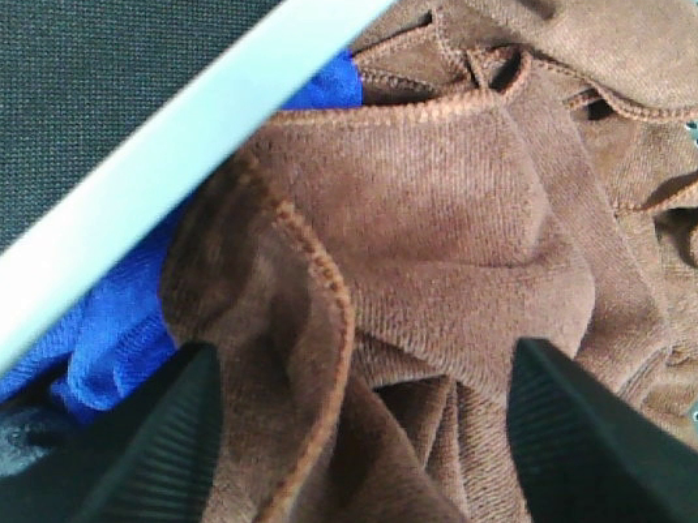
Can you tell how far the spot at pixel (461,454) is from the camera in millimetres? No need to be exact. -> 194 mm
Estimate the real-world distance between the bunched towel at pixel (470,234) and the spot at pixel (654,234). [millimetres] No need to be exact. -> 115 mm
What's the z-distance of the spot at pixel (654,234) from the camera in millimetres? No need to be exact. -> 248 mm
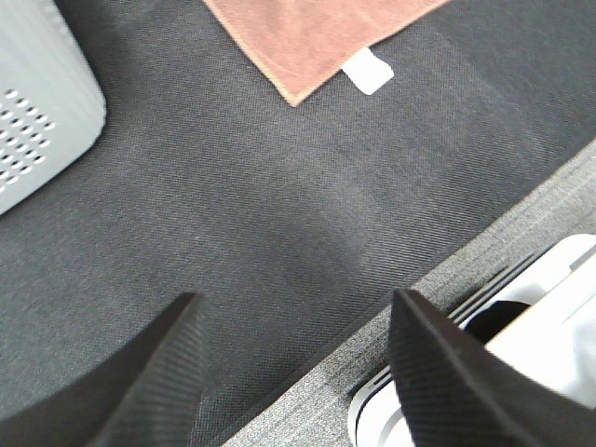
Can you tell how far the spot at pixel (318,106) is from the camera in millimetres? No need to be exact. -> 350 mm
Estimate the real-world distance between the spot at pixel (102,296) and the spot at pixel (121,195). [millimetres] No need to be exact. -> 72 mm
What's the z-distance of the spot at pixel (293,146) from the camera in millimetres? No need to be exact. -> 342 mm
